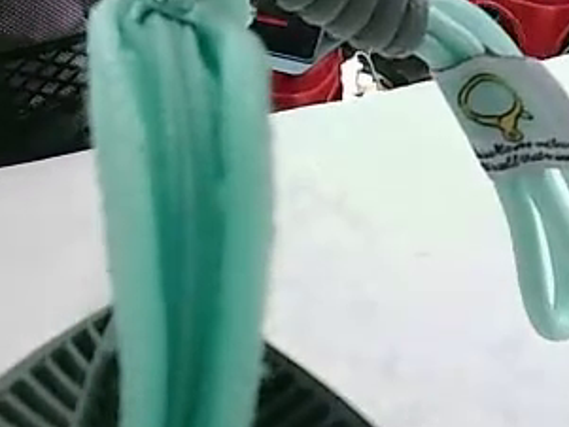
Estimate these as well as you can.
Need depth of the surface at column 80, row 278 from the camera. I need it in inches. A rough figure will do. The camera is 15 in from the surface at column 80, row 278.
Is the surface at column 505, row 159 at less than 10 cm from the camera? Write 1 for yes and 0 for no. 0
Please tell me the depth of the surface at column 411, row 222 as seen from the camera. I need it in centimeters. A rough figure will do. 44 cm.
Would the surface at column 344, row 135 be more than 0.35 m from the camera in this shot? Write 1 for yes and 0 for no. 1
